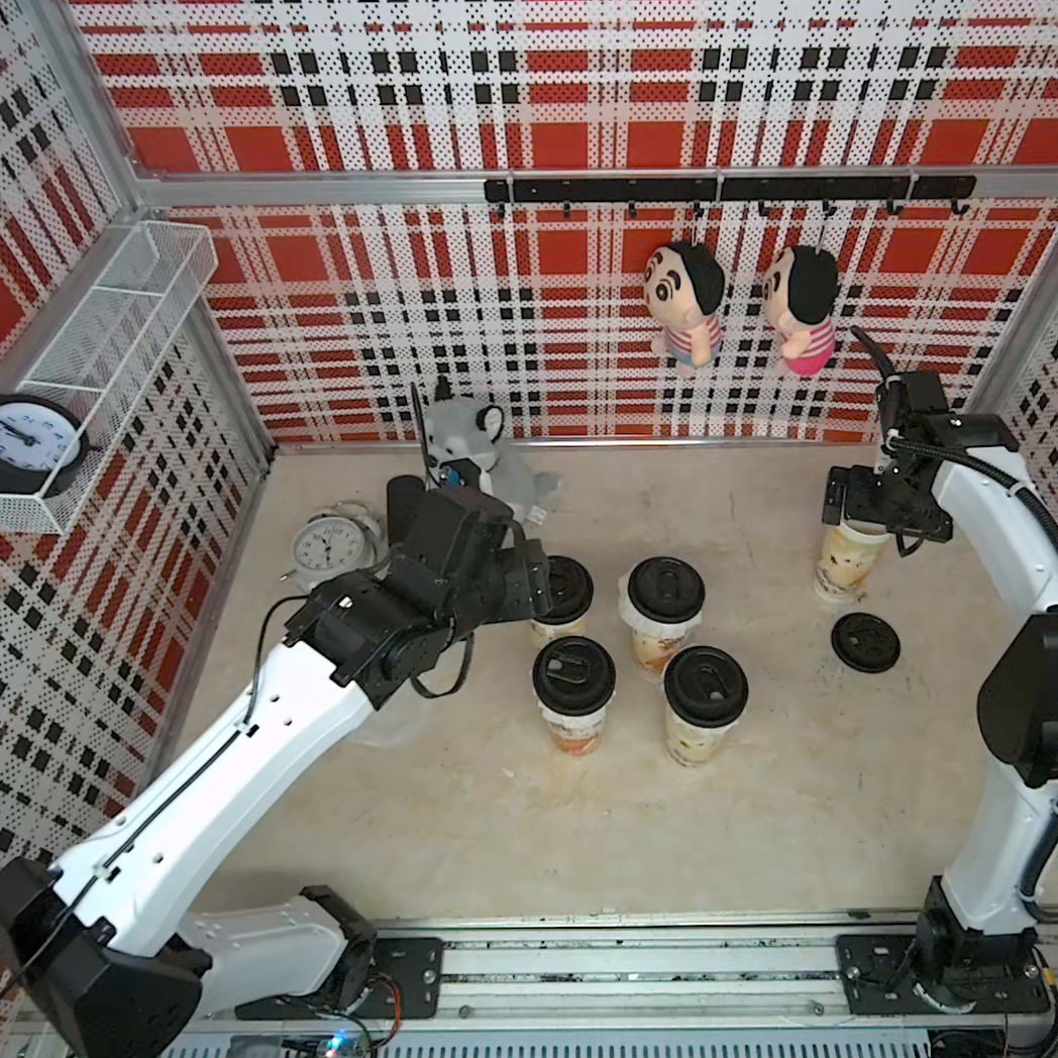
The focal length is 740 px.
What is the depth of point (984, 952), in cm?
64.6
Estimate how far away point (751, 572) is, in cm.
108.0
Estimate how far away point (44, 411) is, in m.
0.669
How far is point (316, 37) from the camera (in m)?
0.800
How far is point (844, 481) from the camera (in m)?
0.862
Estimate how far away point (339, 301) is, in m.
1.064
